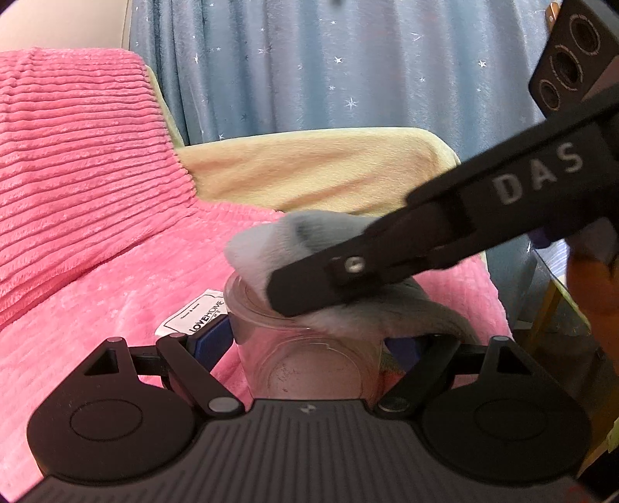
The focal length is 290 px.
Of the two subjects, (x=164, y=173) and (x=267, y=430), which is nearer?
(x=267, y=430)

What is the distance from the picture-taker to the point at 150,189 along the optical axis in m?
0.568

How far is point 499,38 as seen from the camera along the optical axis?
473mm

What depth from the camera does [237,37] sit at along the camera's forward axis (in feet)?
2.221

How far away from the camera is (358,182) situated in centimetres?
59.8

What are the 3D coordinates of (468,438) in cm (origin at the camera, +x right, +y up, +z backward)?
(3.3, -3.9, -4.4)

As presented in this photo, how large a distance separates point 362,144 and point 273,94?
1.175 feet

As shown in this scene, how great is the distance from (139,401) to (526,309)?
3.325 feet

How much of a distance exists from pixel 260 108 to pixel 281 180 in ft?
0.935

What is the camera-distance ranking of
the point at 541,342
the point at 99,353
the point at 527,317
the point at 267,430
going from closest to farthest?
1. the point at 267,430
2. the point at 99,353
3. the point at 541,342
4. the point at 527,317

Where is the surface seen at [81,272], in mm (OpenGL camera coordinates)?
(-389, -37, -375)

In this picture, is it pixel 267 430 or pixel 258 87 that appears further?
pixel 258 87

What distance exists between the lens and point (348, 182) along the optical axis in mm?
603

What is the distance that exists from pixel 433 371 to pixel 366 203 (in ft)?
1.833

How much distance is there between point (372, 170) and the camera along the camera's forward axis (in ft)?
1.921

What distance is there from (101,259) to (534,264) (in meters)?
1.044

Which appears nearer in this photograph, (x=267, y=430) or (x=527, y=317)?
(x=267, y=430)

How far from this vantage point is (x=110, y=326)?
26.3 centimetres

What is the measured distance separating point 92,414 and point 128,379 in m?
0.017

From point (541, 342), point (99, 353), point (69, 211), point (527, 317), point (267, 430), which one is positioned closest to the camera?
point (267, 430)

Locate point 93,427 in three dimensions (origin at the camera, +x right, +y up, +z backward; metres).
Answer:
(-0.049, -0.040, -0.042)

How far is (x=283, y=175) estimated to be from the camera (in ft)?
2.143

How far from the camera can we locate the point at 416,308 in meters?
0.097
